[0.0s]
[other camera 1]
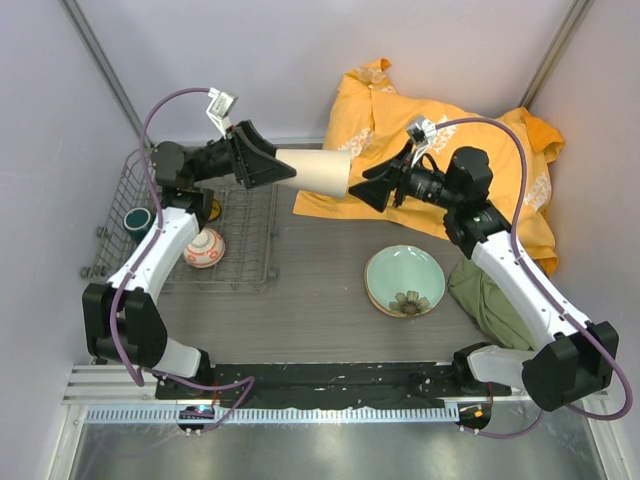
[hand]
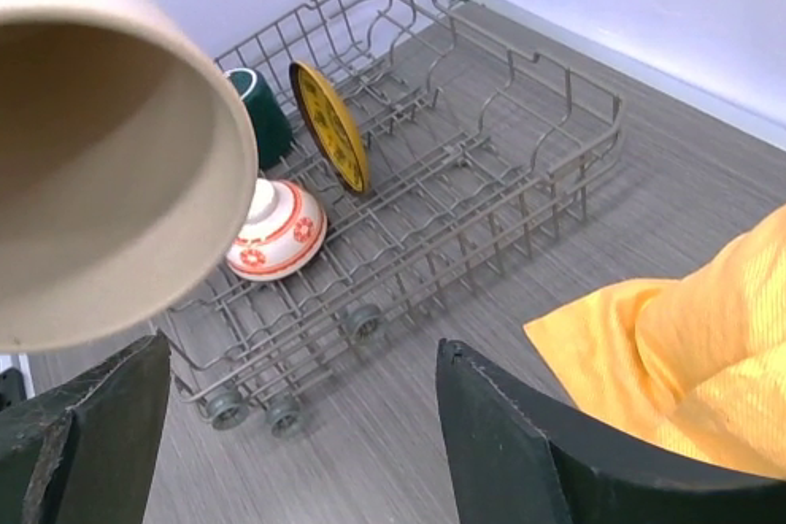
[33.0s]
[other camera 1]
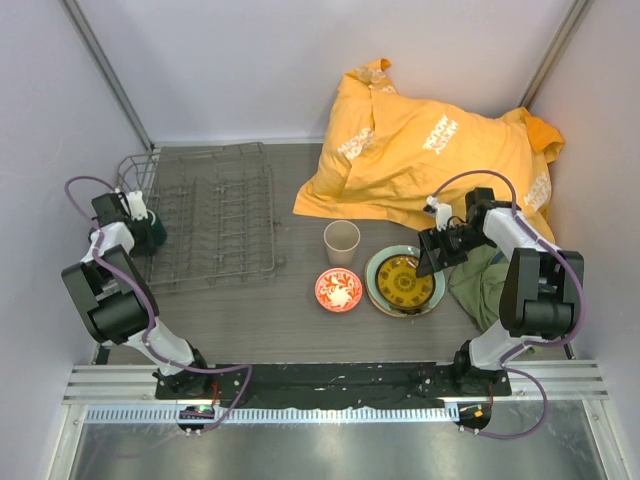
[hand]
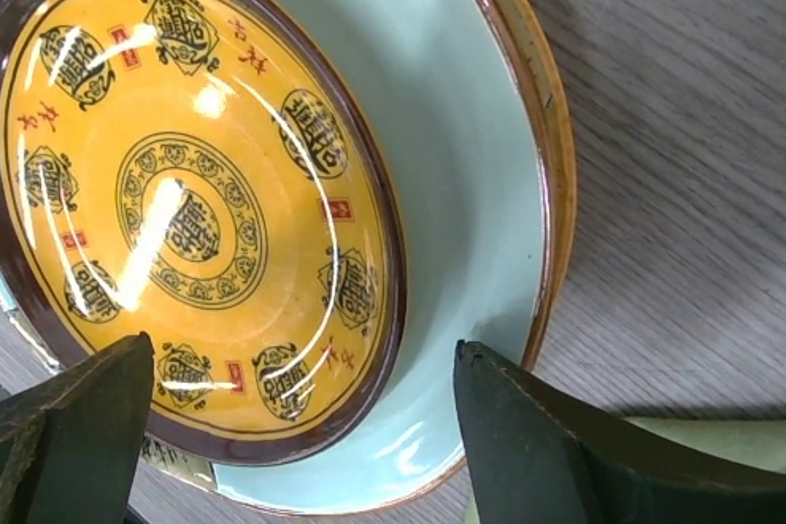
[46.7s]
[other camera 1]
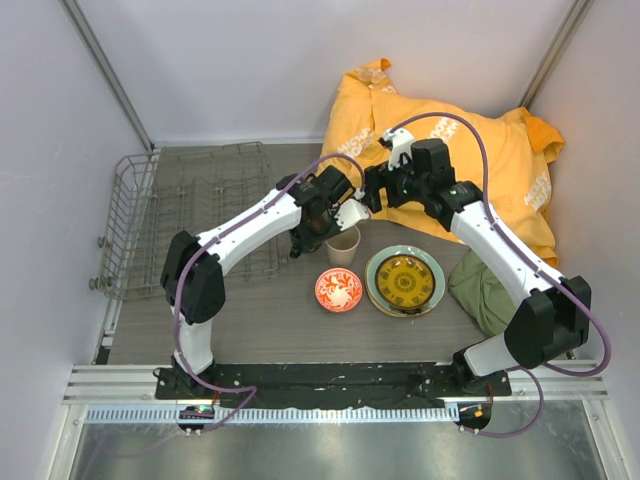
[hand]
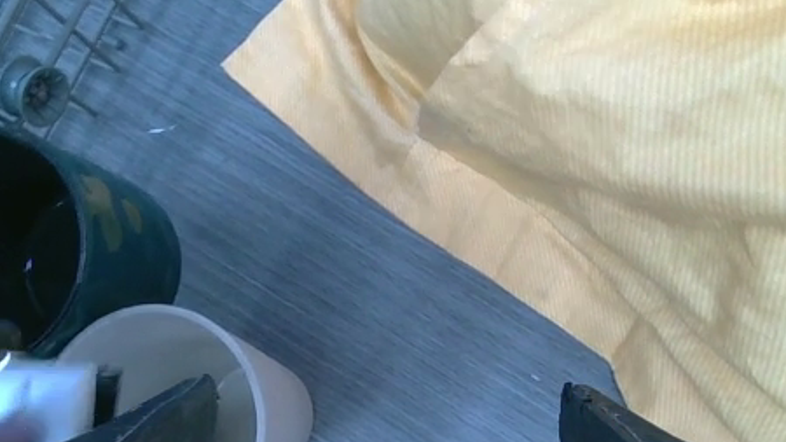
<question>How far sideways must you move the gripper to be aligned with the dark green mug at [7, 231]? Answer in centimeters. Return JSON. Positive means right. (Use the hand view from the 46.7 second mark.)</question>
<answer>{"right_cm": -16.6}</answer>
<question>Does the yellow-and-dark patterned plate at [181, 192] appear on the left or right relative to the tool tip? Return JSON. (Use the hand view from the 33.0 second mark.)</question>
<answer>{"result": "left"}</answer>
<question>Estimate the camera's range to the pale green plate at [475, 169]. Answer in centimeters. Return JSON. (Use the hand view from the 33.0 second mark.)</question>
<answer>{"result_cm": 12.5}</answer>
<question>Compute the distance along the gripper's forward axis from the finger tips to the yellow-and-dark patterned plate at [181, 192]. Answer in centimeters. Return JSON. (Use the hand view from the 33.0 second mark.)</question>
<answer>{"result_cm": 5.1}</answer>
